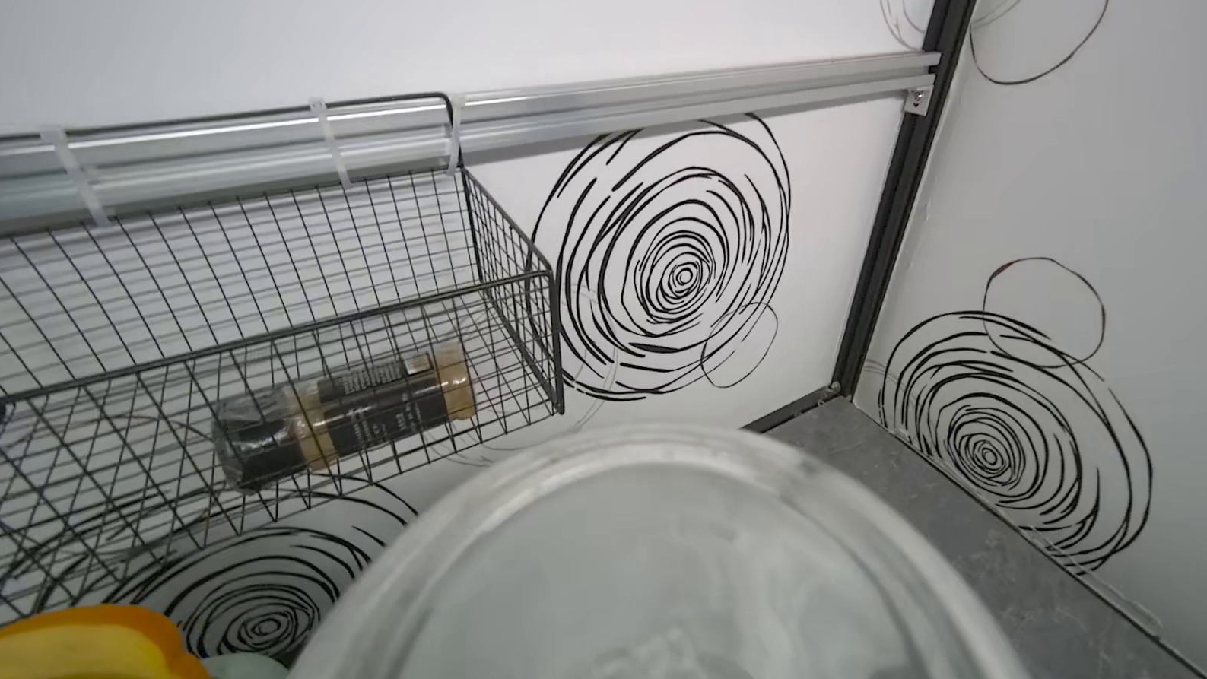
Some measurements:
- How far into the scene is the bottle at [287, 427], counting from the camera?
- ~22 cm.
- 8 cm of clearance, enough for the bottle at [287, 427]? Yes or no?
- Yes.
